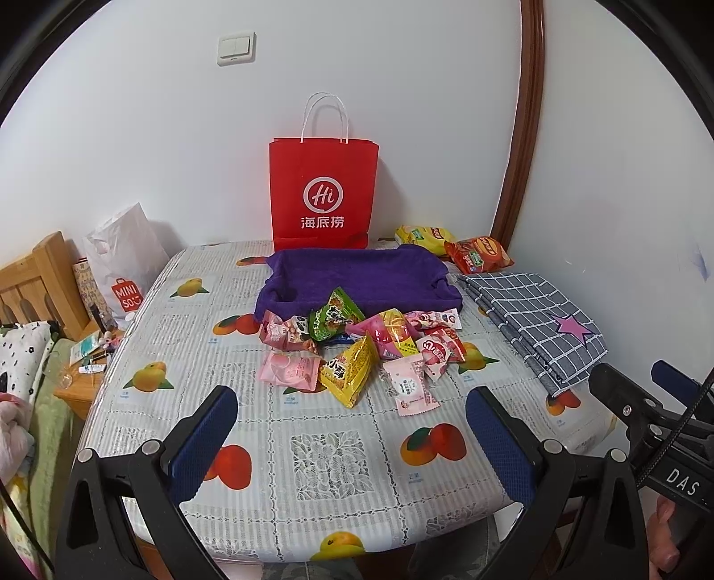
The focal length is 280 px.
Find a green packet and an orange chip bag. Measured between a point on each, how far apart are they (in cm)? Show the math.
Green packet: at (334, 314), depth ≈ 37.6 cm
Orange chip bag: at (482, 254), depth ≈ 63.3 cm
Offset across the image ≈ 38.4 cm
Depth offset = 63.3 - 37.6 = 25.7 cm
Distance = sqrt(offset across the image^2 + depth offset^2) = sqrt(38.4^2 + 25.7^2) = 46.2 cm
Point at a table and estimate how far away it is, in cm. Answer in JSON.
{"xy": [339, 464], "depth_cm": 26.0}
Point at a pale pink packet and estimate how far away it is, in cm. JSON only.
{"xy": [413, 388], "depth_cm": 32.4}
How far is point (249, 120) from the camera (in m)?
0.501
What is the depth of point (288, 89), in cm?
46.9
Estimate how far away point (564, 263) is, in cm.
57.7
